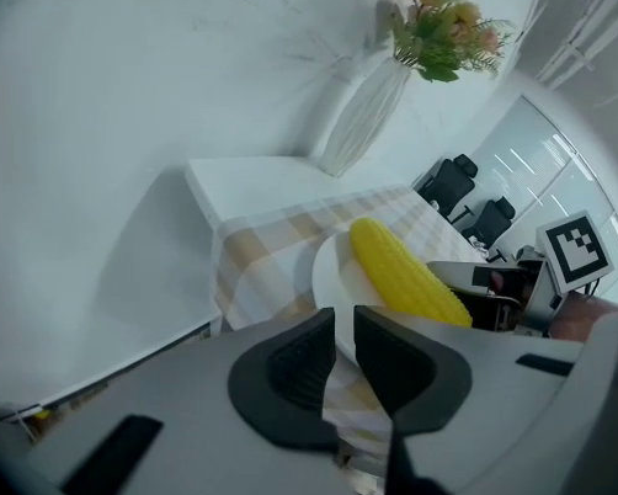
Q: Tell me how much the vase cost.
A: Can't tell from the photo.
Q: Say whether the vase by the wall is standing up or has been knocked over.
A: The vase is standing upright on the white surface.
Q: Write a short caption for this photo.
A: A gripper reaches toward a table with a checkered cloth in a bright white room.
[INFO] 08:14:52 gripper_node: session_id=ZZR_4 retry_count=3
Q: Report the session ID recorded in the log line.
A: The session ID is ZZR_4.
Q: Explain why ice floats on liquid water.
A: Ice floats because water expands as it freezes, making ice less dense than liquid water.
Q: distance from camera to the plate seen at x=328, y=272? Roughly is fine. Use a full sentence.
A: In this image, the depth of the plate seen at x=328, y=272 is roughly 162 mm.
